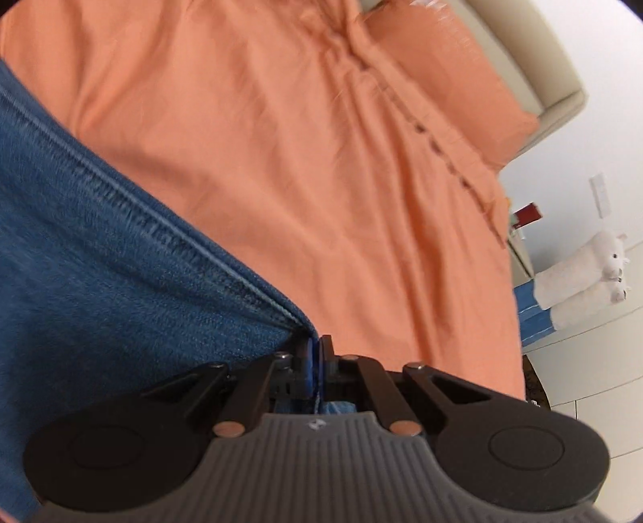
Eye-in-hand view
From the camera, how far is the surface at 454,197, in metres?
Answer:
approx. 0.505 m
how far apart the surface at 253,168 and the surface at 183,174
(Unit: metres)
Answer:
approx. 0.059 m
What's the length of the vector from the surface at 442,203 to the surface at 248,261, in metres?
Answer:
approx. 0.330 m
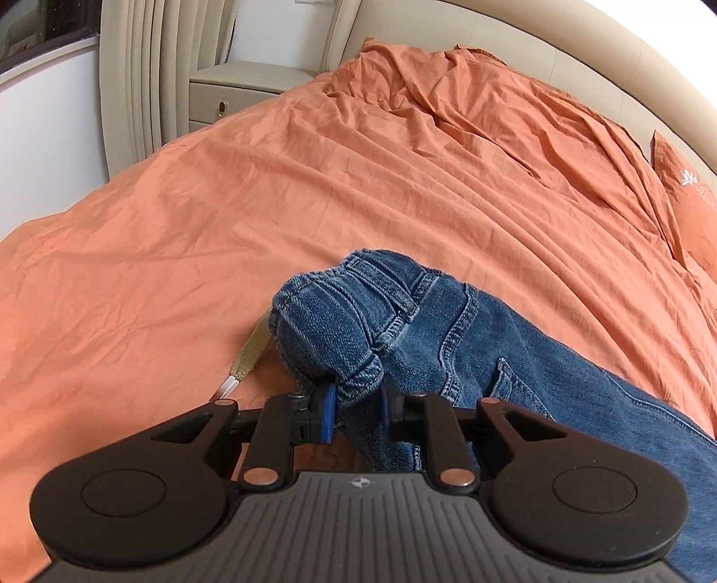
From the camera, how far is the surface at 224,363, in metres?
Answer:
approx. 0.197 m
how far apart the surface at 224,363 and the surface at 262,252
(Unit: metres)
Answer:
approx. 0.103 m
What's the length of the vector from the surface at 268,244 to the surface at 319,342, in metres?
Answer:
approx. 0.150 m
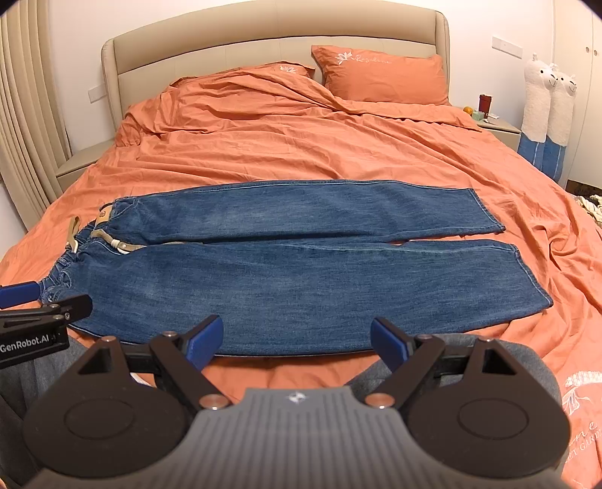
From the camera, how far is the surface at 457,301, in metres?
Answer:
approx. 0.360 m
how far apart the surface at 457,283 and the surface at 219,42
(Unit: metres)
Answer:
approx. 1.517 m
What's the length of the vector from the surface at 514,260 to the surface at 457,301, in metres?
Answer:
approx. 0.192 m
